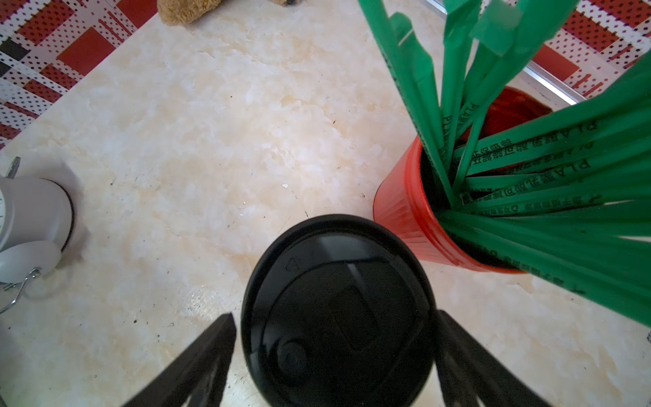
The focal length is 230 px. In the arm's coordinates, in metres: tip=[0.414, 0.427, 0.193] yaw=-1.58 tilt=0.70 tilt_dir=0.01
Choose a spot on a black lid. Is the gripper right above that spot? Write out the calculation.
Black lid: pixel (338, 303)
Going straight down, the gripper lands at: (329, 330)
Offset right in the picture ≈ 0.004 m
Offset up in the picture ≈ 0.011 m
Picture right, in the arm's axes = (cos(yaw), sin(yaw)) = (cos(-1.58), sin(-1.58)) = (-0.009, -1.000)
Picture up, in the arm's axes = (-sin(yaw), cos(yaw)) = (1.000, -0.009)
Move = offset right · picture right + offset up · picture up = 0.004 · (-0.009, -1.000) + 0.011 · (1.000, -0.009) = (0.011, -0.004) m
New position = tip + move = (0.414, 0.427) + (0.011, -0.004) = (0.425, 0.423) m
Distance to move = √(0.011² + (-0.004)²) = 0.012 m
Lined up (within 0.02 m)? 0.012 < 0.02, so yes
